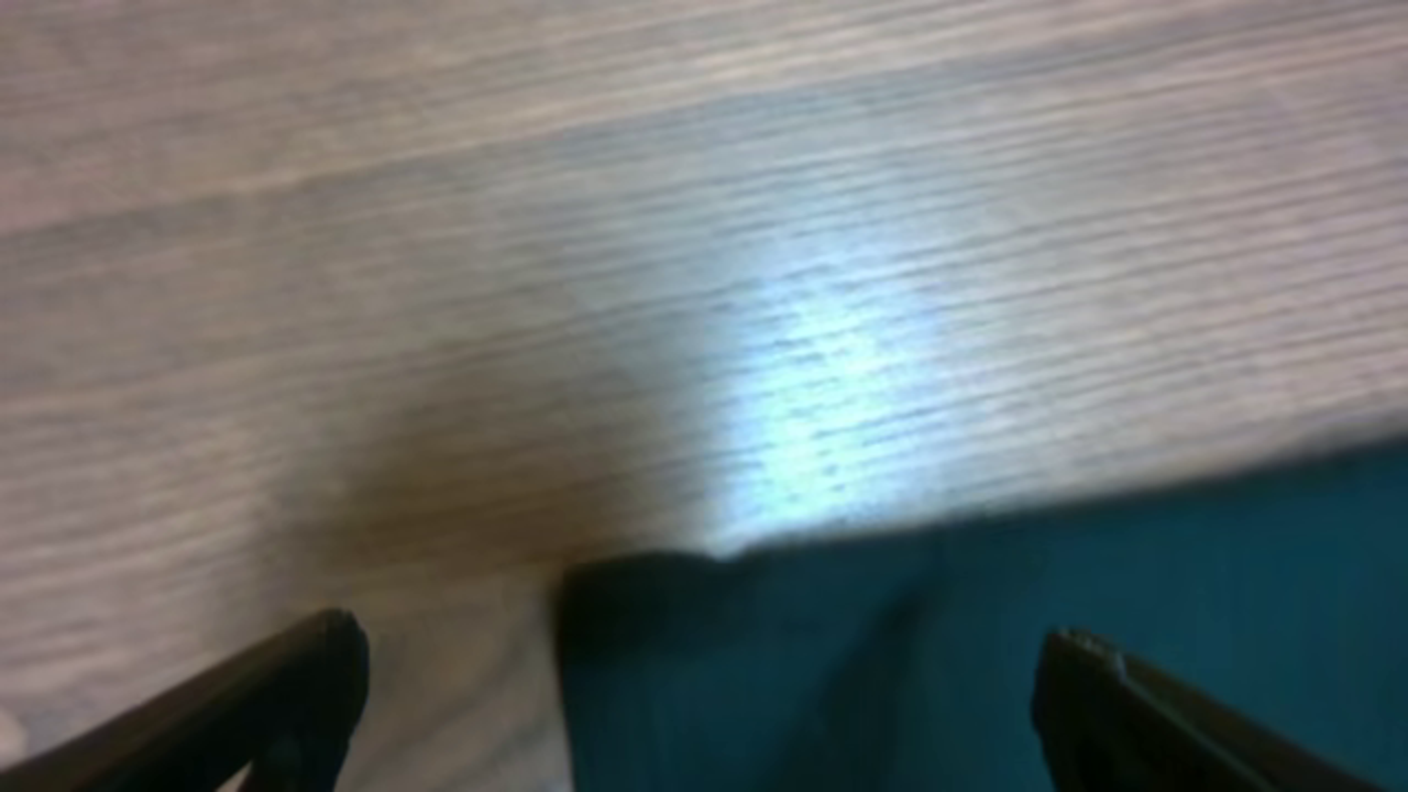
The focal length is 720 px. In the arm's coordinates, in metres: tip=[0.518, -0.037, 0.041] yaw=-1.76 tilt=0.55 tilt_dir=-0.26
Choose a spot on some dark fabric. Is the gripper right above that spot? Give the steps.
Dark fabric: pixel (815, 669)
Spot straight below the gripper: (691, 590)
Gap right in the picture ≈ 0.024 m
Gap up in the picture ≈ -0.016 m
Picture right, in the arm's axes = (cos(yaw), sin(yaw)) = (cos(-1.76), sin(-1.76)) = (-0.188, -0.982)
Picture up, in the arm's axes = (-sin(yaw), cos(yaw)) = (0.982, -0.188)
Move = gap right × picture right + gap up × picture up = 0.024 × (-0.188, -0.982) + (-0.016) × (0.982, -0.188) = (-0.020, -0.021) m
Goal = tip + move = (0.518, -0.037) + (-0.020, -0.021) = (0.498, -0.058) m
Distance to move = √((-0.020)² + (-0.021)²) = 0.029 m
Lined up (within 0.02 m)? 0.029 ≥ 0.02, so no
